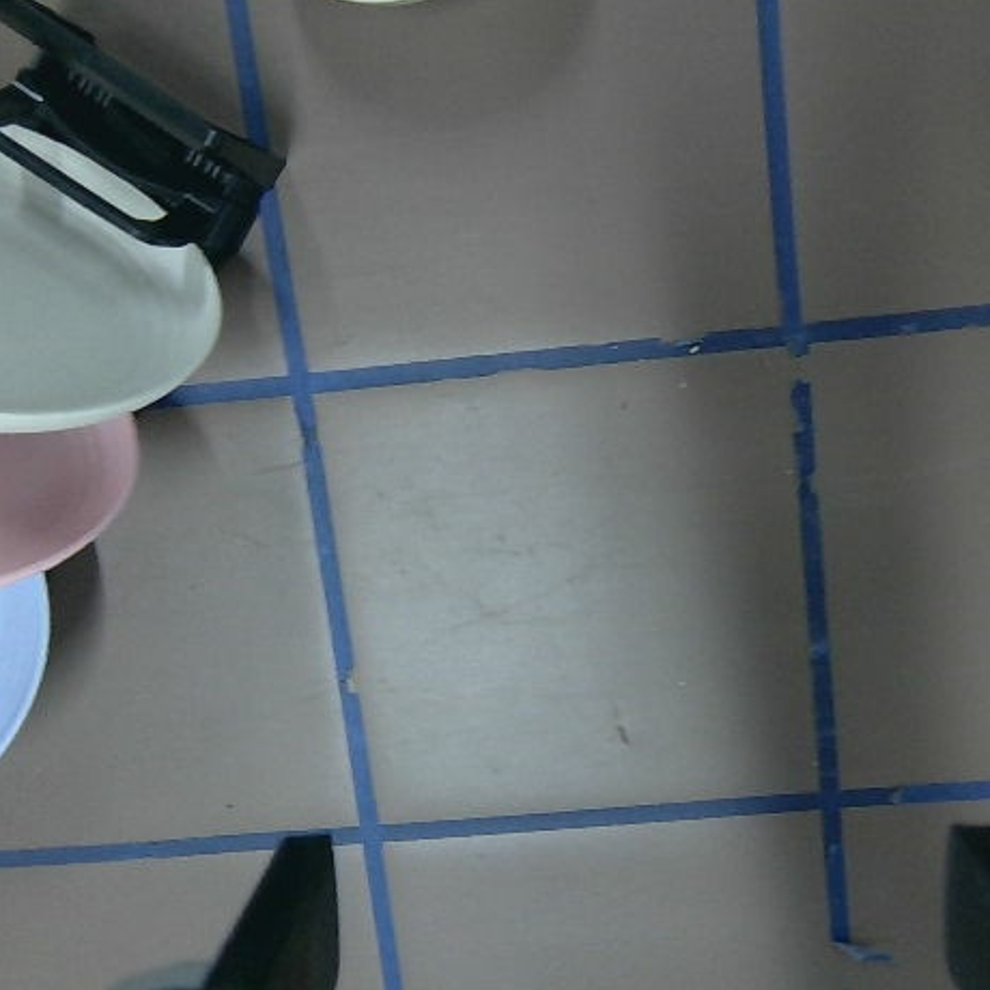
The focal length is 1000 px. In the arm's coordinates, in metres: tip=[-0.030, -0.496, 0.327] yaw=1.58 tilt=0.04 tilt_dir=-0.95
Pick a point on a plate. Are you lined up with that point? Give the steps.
Plate: at (16, 315)
Going straight down, the gripper lands at: (604, 522)
Offset right in the image ≈ -0.235 m
Offset up in the image ≈ 0.102 m
Image right, in the arm's axes = (cos(yaw), sin(yaw)) = (cos(1.58), sin(1.58)) = (-0.009, 1.000)
Image up, in the arm's axes = (-sin(yaw), cos(yaw)) = (-1.000, -0.009)
Move = offset right * image right + offset up * image up = -0.235 * (-0.009, 1.000) + 0.102 * (-1.000, -0.009) = (-0.100, -0.236) m
Goal = tip + move = (-0.030, -0.496) + (-0.100, -0.236) = (-0.130, -0.732) m
Length of the move = sqrt((-0.100)^2 + (-0.236)^2) = 0.256 m
Lined up (within 0.02 m)? 0.256 >= 0.02, so no
